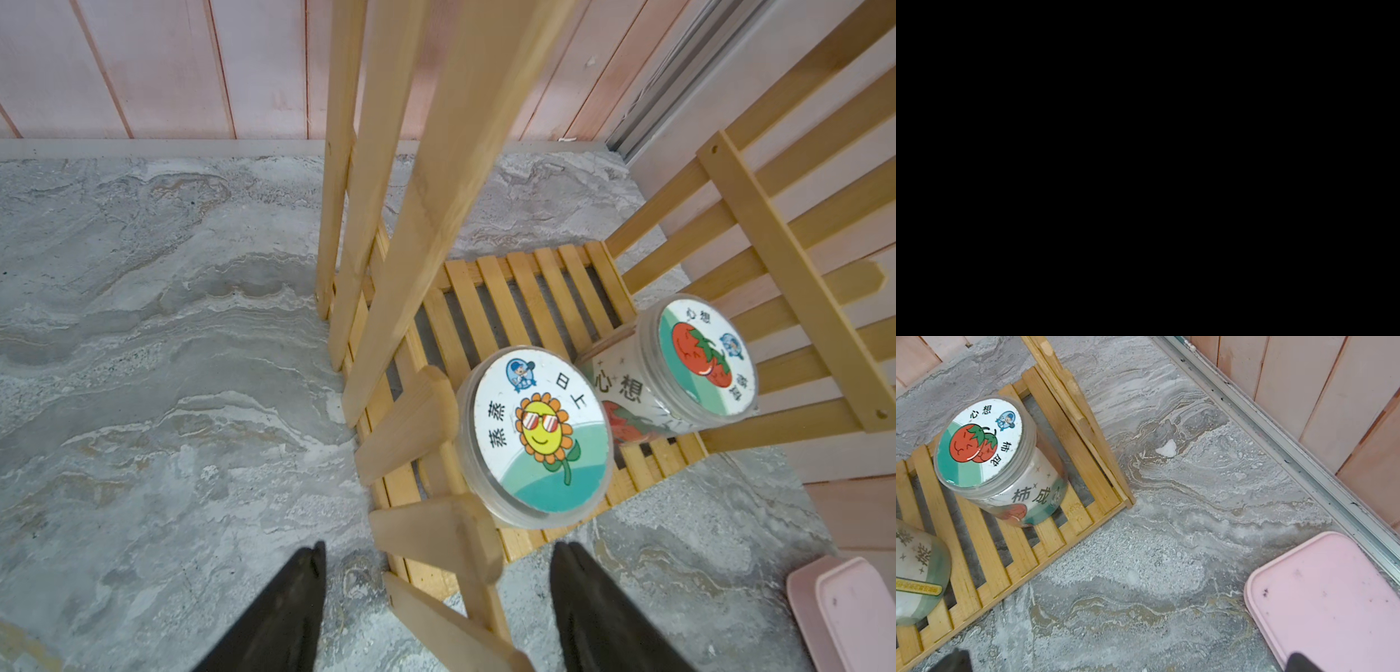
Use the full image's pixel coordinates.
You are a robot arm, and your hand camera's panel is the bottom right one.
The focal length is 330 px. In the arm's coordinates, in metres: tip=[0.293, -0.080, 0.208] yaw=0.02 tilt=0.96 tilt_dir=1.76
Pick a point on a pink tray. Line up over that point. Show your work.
Pink tray: at (1391, 650)
Spot straight below the gripper: (1188, 665)
Gap right in the image ≈ 0.137 m
Gap up in the image ≈ 0.009 m
Image right, in the arm's axes = (cos(yaw), sin(yaw)) = (cos(0.02), sin(0.02)) = (1.000, 0.020)
Image up, in the arm's axes = (-sin(yaw), cos(yaw)) = (-0.020, 1.000)
Move = gap right × image right + gap up × image up = 0.137 × (1.000, 0.020) + 0.009 × (-0.020, 1.000) = (0.137, 0.012) m
Goal = tip + move = (0.293, -0.080) + (0.137, 0.012) = (0.430, -0.068) m
Length of the move = √(0.137² + 0.012²) = 0.138 m
Lined up to begin with (within 0.02 m)? 0.138 ≥ 0.02, so no
